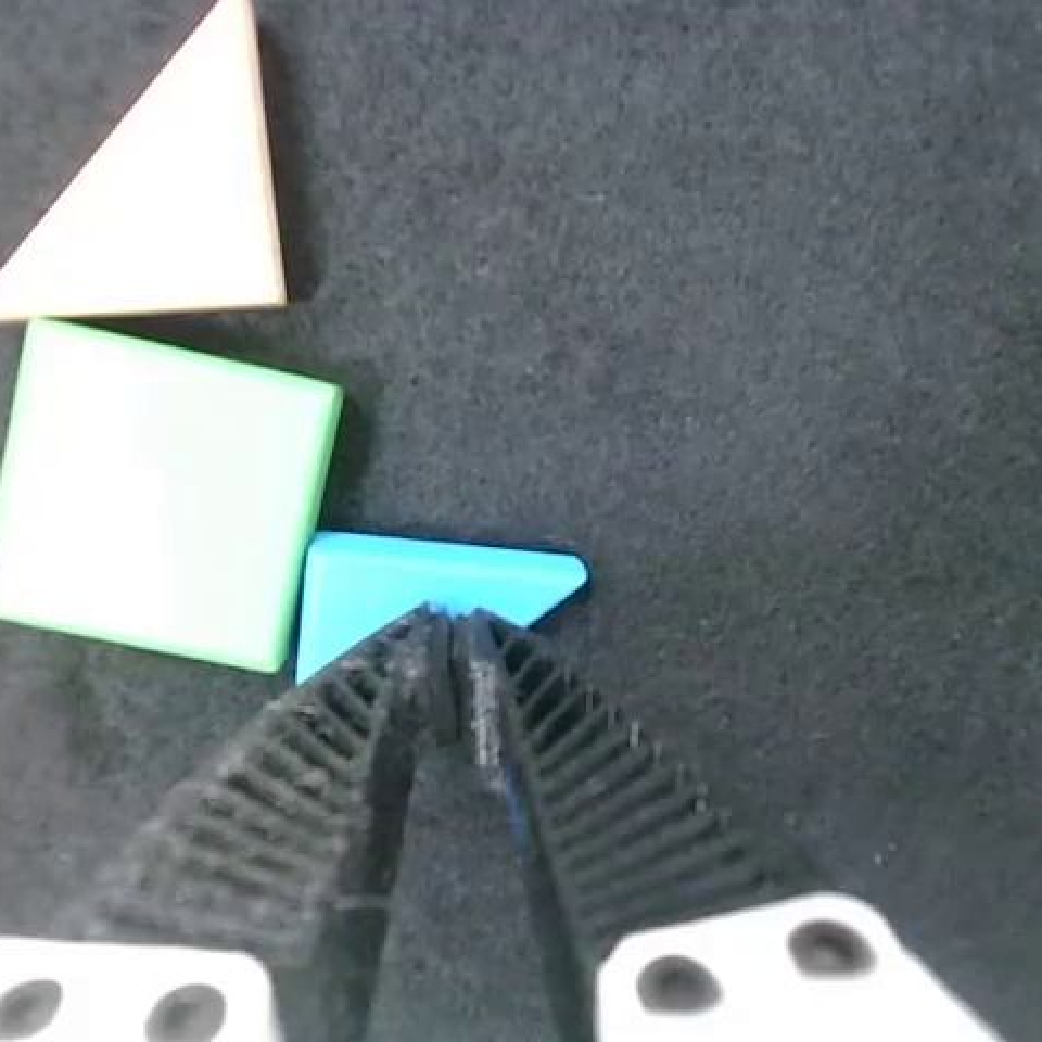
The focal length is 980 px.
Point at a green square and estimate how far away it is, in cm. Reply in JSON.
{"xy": [166, 467], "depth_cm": 11.4}
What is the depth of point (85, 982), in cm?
7.0
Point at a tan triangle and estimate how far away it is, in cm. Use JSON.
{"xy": [161, 226], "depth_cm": 11.5}
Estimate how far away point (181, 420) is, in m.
0.114
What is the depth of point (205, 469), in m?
0.114
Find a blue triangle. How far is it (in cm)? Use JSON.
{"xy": [363, 580], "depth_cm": 11.7}
